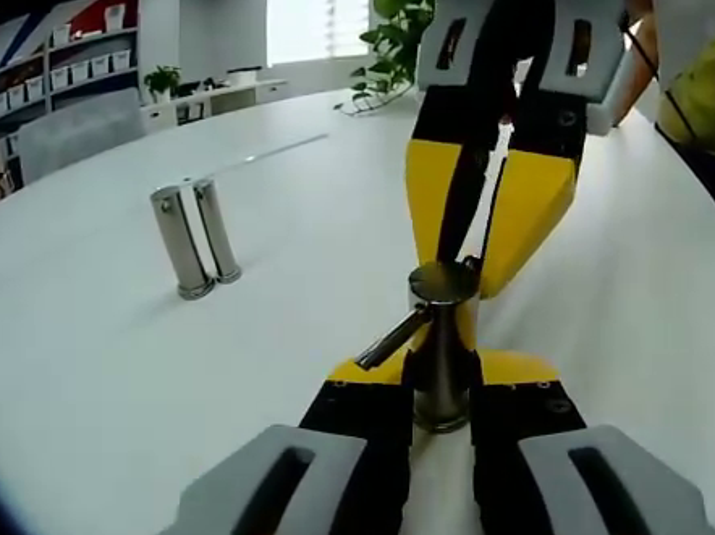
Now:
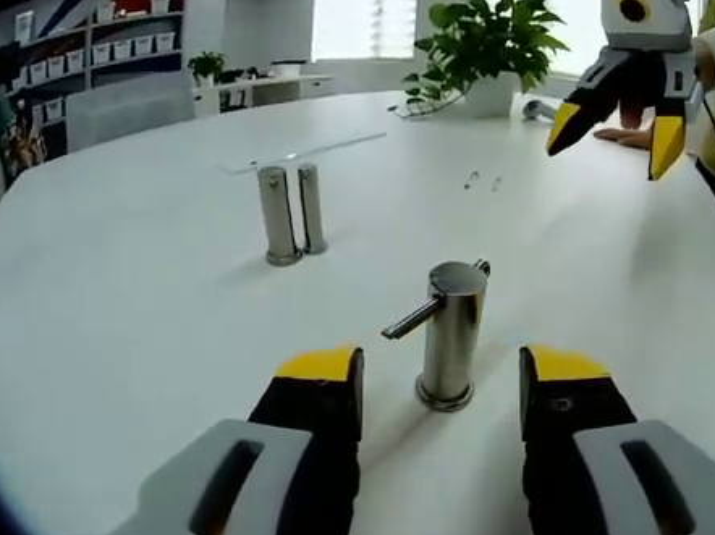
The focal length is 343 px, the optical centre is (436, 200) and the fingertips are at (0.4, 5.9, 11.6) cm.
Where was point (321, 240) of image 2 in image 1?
[233, 265]
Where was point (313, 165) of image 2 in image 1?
[210, 182]
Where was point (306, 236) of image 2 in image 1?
[215, 263]
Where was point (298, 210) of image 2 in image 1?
[201, 235]
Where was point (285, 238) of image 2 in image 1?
[193, 268]
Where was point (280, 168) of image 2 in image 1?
[174, 189]
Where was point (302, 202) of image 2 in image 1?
[204, 224]
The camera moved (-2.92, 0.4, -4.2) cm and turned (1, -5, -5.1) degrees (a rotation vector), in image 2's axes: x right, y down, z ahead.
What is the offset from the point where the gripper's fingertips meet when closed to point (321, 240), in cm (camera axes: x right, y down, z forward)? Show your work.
In image 1: (233, 265)
Lens distortion: too large to triangulate
Depth ~ 23.2 cm
Right of the camera ~ -8.2 cm
Down from the camera ~ 2.8 cm
Offset = (right, down, depth) - fingertips = (-8.2, 2.8, 23.2) - (0.4, 5.9, 11.6) = (-8.6, -3.1, 11.6) cm
Would closing now pinch that exact spot? no
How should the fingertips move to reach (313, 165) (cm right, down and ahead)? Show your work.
In image 1: (210, 182)
Lens distortion: too large to triangulate
Depth ~ 21.4 cm
Right of the camera ~ -8.1 cm
Down from the camera ~ -2.3 cm
Offset = (right, down, depth) - fingertips = (-8.1, -2.3, 21.4) - (0.4, 5.9, 11.6) = (-8.5, -8.2, 9.8) cm
Would closing now pinch that exact spot? no
